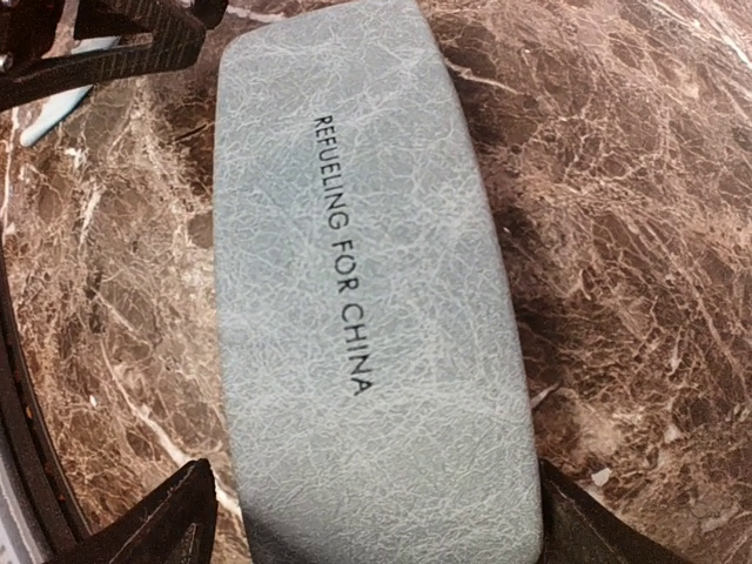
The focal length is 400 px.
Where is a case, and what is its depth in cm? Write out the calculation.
Pixel: (364, 294)
Edges: (218, 334), (503, 269)
Size in the image = √((503 - 218)² + (334 - 269)²) = 292 px
Physical size ≈ 6.3 cm
Distance = focal length × physical size / size in the image = 400 × 6.3 / 292 = 8.6 cm
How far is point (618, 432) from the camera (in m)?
0.09
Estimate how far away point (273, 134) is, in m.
0.10
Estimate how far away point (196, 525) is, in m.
0.08
